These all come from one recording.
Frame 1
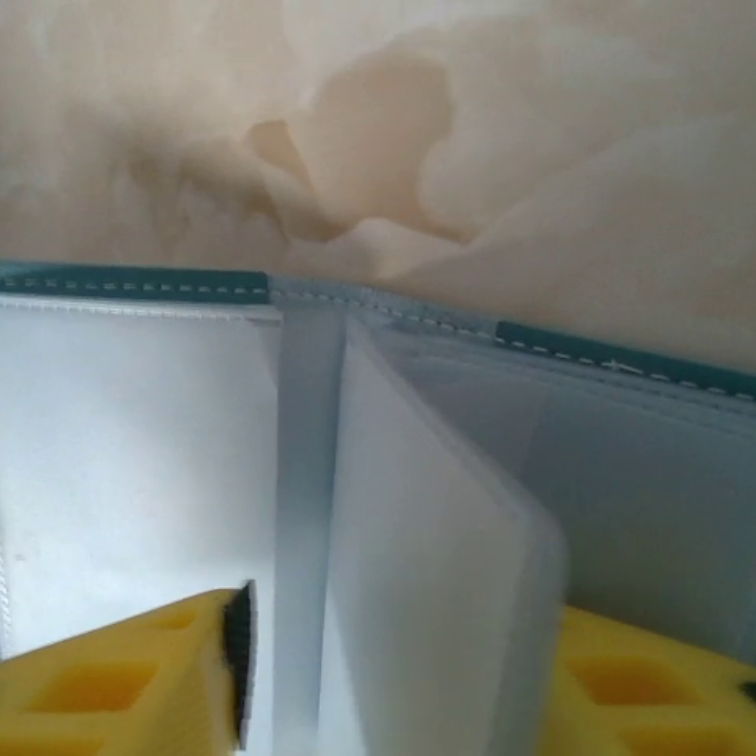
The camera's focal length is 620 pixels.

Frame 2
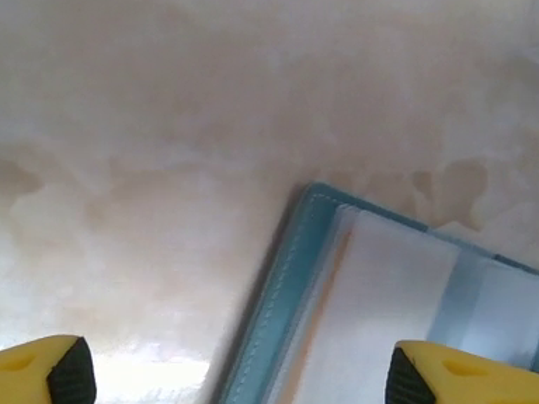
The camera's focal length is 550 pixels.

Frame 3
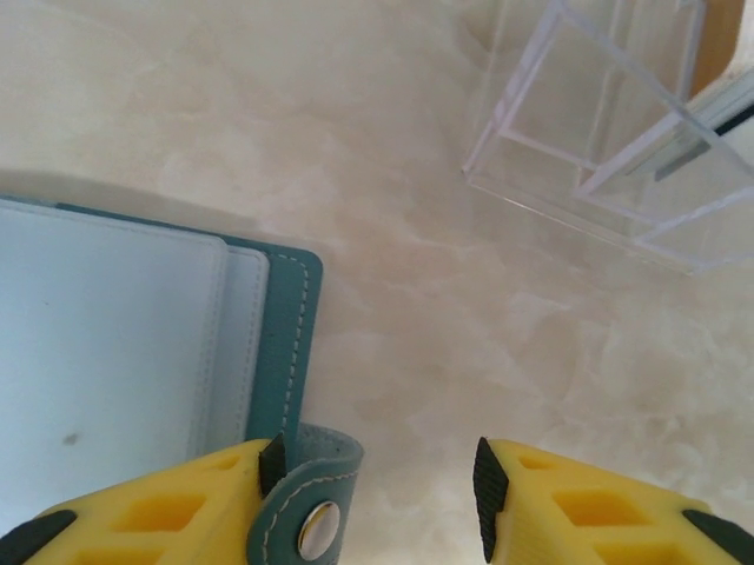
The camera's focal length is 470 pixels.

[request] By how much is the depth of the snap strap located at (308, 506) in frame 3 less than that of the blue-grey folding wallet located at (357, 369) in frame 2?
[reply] 9.7 centimetres
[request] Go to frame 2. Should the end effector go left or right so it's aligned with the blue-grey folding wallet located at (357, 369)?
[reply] right
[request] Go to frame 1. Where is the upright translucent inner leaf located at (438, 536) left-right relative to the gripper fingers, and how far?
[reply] 0.8 centimetres to the right
